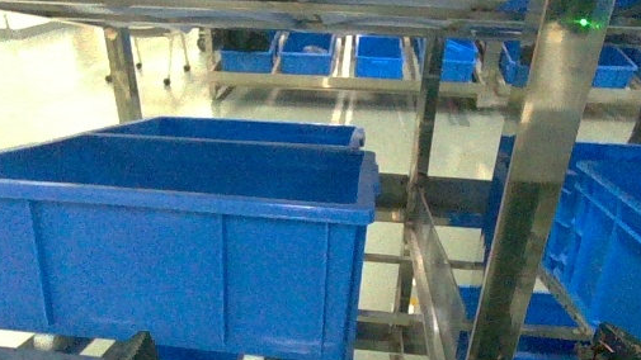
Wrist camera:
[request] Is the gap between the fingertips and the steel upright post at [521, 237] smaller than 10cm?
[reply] no
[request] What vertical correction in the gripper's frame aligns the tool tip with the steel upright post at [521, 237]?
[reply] down: 11.4cm
